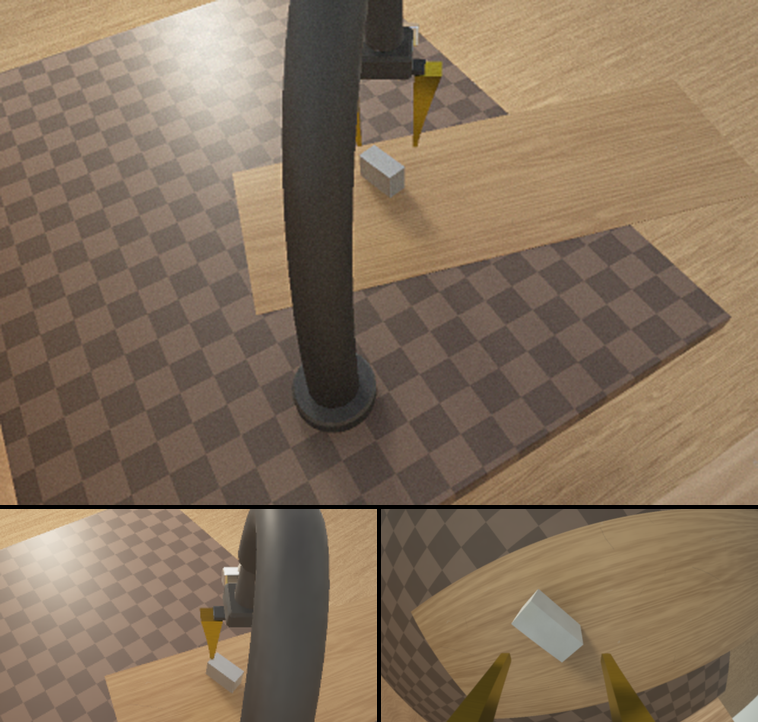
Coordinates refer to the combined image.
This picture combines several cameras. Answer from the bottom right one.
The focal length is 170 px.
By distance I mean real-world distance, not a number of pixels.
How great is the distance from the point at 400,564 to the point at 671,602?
0.36m

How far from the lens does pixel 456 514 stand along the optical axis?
0.435ft

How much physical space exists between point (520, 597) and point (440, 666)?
19.6 centimetres

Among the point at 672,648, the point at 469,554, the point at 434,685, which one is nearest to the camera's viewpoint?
the point at 469,554

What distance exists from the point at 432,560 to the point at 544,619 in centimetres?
16.0

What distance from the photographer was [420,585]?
0.528ft

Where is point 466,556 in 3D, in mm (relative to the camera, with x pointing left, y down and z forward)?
(110, -65, 153)

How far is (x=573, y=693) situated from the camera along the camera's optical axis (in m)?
0.23

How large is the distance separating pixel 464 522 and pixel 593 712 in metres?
0.32

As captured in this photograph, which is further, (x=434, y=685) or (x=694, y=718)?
(x=694, y=718)

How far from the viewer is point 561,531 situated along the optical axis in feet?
0.48

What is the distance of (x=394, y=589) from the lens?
15.9cm

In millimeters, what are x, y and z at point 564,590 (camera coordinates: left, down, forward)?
(5, -25, 171)

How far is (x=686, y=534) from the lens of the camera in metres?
0.14

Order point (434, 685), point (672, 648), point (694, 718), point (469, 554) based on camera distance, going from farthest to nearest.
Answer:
point (694, 718), point (434, 685), point (672, 648), point (469, 554)

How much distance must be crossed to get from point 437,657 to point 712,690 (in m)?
0.54

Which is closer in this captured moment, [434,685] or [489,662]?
[489,662]

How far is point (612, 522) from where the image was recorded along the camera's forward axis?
14.4cm

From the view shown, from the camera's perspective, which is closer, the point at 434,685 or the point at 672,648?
the point at 672,648

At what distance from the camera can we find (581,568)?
0.16m

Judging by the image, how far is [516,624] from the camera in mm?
141

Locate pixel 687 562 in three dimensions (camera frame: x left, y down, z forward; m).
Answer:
(-0.137, -0.062, 0.157)
